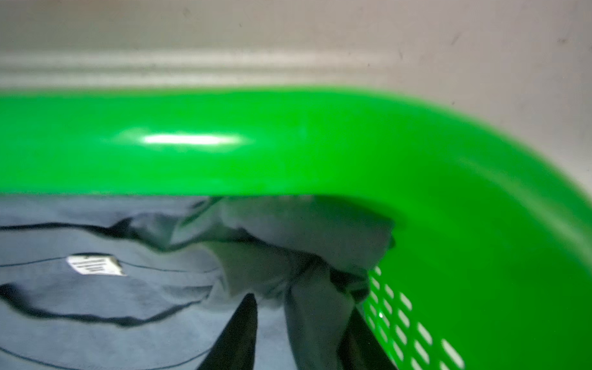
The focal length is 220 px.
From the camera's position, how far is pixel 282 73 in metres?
0.12

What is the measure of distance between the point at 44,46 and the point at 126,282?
0.14 metres

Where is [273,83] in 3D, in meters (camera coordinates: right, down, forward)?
(-0.013, -0.054, 0.122)

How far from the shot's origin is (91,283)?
0.393 feet

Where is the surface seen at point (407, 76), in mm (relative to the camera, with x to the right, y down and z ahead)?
(62, -56, 120)

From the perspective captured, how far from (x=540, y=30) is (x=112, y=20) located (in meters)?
0.23

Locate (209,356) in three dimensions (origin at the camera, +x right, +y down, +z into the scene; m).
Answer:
(-0.025, 0.047, 0.063)

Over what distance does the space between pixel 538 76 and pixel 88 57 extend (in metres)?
0.25

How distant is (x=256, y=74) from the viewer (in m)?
0.12

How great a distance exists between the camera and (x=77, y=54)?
12.2cm

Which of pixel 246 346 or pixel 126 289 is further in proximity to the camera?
pixel 126 289

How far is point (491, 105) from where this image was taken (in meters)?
0.12

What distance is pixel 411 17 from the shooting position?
11.5cm

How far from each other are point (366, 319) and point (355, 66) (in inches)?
5.81

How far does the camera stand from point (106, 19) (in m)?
0.12

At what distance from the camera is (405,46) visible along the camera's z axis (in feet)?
0.39

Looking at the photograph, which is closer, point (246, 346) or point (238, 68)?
point (246, 346)

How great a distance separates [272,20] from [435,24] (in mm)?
87

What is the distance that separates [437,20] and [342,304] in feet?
0.46

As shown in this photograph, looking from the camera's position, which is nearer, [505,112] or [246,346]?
[246,346]

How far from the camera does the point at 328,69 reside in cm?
12.0
